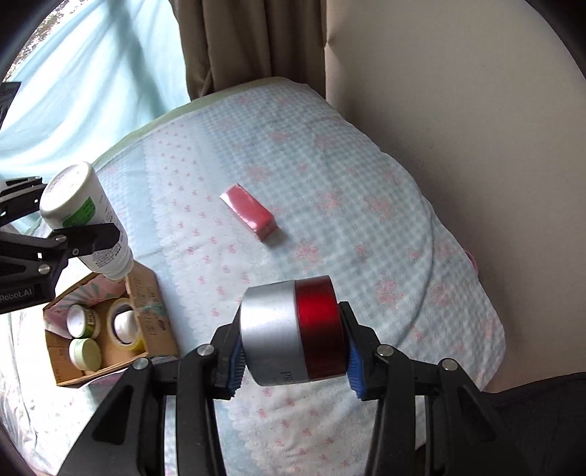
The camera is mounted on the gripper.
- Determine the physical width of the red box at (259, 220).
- 1.6 in
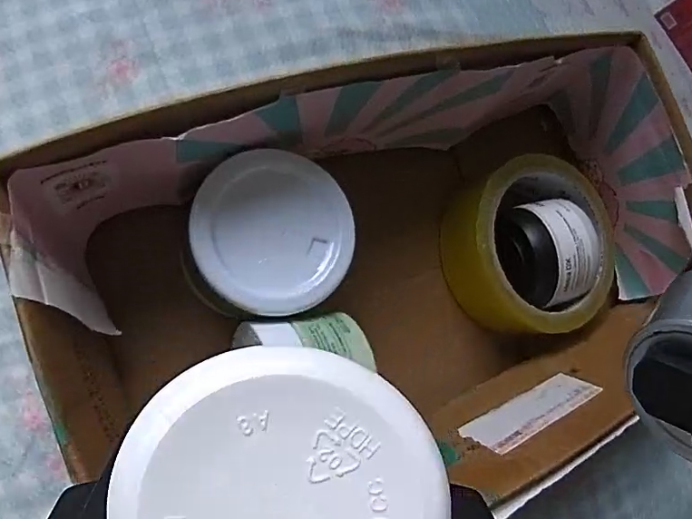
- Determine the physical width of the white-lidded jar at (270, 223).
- 2.6 in
